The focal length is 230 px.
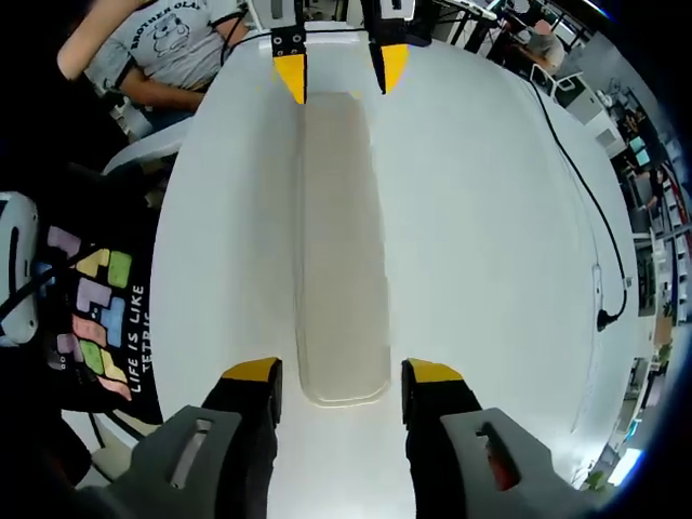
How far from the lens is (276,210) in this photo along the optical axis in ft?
0.555

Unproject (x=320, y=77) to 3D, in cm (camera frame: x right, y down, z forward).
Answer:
(-2.6, -21.2, 20.3)

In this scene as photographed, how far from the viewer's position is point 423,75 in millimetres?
220

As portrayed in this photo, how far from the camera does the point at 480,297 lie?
16.9 centimetres

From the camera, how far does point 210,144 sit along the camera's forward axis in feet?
0.583

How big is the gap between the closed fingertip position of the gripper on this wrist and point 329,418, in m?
0.071

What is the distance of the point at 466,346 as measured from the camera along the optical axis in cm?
16.0

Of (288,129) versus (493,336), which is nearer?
(493,336)

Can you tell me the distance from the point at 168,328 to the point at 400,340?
19.0 centimetres

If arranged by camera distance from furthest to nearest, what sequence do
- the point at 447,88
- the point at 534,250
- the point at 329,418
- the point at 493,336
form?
the point at 447,88 > the point at 534,250 > the point at 493,336 > the point at 329,418

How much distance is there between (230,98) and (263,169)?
125 millimetres

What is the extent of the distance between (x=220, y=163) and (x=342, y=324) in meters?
0.175

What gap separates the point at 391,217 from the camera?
17.5cm

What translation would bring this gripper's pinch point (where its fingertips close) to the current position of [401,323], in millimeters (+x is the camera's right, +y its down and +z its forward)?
(32, -7, 32)

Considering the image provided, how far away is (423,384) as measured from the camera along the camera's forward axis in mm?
78

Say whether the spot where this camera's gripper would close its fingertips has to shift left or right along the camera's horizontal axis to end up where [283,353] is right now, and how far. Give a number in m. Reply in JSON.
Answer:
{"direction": "left", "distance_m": 0.054}

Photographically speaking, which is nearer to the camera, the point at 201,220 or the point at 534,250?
the point at 201,220

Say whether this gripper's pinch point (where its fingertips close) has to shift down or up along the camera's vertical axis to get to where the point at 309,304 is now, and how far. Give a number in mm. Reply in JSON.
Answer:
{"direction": "up", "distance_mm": 31}

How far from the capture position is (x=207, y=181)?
0.170 metres

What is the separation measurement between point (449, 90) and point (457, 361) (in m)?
0.320

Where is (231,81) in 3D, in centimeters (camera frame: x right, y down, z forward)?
(-14.1, -22.4, 19.8)

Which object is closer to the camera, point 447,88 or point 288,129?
point 288,129

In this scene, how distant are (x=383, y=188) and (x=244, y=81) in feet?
0.730

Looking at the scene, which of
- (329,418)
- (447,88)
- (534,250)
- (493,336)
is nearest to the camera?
(329,418)

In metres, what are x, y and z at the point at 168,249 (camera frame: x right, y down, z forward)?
(-0.152, -0.008, 0.156)

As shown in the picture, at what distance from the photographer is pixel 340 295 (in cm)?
12.1
